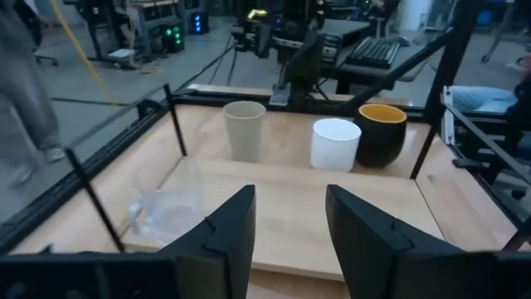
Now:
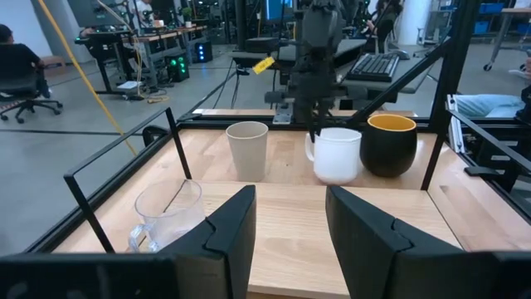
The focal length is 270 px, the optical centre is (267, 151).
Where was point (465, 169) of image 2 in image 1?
[453, 161]
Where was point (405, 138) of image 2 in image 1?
[396, 129]
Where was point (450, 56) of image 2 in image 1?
[450, 48]
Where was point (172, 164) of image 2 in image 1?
[167, 140]
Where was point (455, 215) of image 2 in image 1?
[439, 204]
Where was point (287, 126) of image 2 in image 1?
[284, 108]
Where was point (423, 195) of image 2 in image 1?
[411, 184]
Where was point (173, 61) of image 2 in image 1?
[168, 31]
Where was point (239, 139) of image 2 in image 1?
[236, 119]
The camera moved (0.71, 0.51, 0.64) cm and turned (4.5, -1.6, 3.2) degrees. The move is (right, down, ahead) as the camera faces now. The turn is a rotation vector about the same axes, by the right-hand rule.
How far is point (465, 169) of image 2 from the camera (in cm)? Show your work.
Match in image 1: (453, 161)
Lens distortion: small
With the camera's turn undone = (453, 161) rotated by (-4.5, 1.6, -3.2) degrees = (466, 172)
Parallax in y = 172 - 169 = 3 px, too small to triangulate
Depth: about 55.3 cm
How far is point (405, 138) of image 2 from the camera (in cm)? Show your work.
Match in image 1: (396, 129)
Lens distortion: small
With the camera's turn undone = (396, 129) rotated by (-4.5, 1.6, -3.2) degrees = (404, 143)
Parallax in y = 143 - 138 = 5 px, too small to triangulate
Depth: about 48.2 cm
